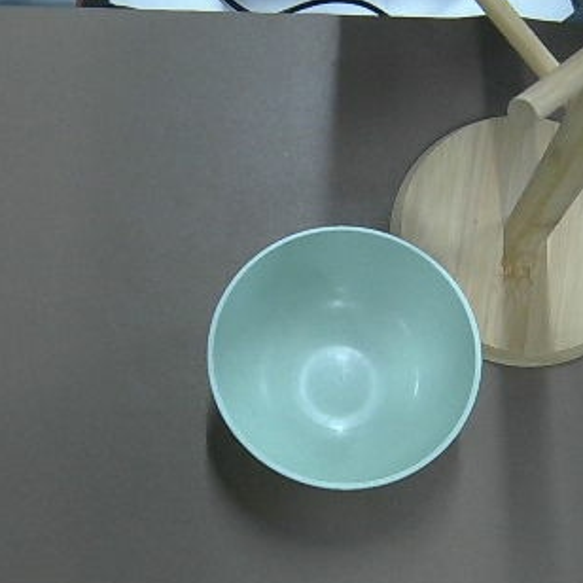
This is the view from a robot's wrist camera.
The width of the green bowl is 13.3 cm.
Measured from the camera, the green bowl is 47.6 cm away.
